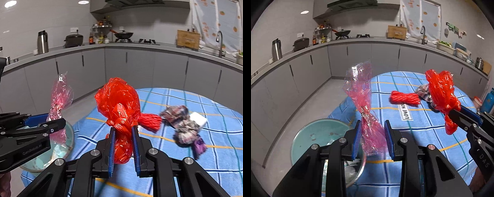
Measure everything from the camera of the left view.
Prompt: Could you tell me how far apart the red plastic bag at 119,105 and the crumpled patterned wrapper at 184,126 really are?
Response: Approximately 226mm

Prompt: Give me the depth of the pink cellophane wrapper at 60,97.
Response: Approximately 195mm

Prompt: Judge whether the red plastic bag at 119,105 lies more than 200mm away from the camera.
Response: Nope

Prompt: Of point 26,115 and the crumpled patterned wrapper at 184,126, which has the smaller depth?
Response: Point 26,115

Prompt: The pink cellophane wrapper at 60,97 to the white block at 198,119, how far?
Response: Approximately 361mm

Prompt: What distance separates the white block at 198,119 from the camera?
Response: Approximately 296mm

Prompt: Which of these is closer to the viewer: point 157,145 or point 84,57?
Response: Point 157,145

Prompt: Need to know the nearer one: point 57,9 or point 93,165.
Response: Point 93,165

